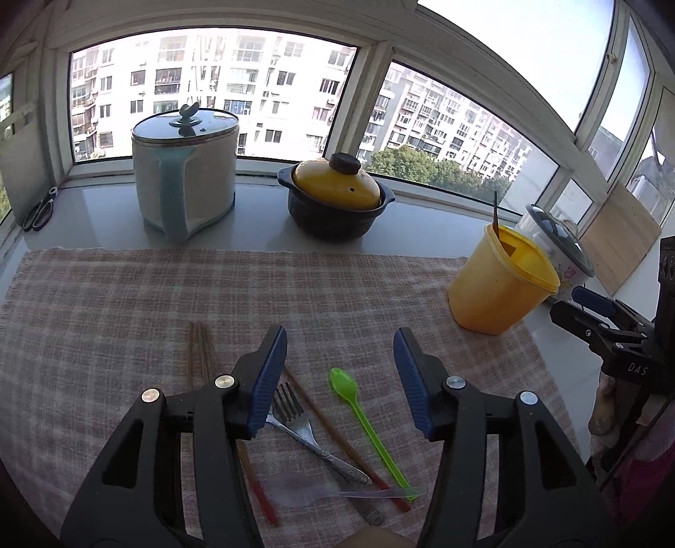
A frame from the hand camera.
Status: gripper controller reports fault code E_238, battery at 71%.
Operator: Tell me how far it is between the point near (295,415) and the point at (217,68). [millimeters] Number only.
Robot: 556
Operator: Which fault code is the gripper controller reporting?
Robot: E_238
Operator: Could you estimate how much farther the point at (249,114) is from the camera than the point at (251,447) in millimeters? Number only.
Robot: 249
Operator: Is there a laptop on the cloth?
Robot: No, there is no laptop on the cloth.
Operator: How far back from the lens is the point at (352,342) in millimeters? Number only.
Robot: 298
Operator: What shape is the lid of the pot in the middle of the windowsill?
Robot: Round and domed
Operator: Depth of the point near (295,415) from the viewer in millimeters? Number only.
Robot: 218
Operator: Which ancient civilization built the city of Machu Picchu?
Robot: The Inca civilization built Machu Picchu.
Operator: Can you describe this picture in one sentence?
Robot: A black gripper with blue-tipped fingers reaches over a plaid cloth scattered with utensils, with kitchen containers and a pot along a windowsill behind it.
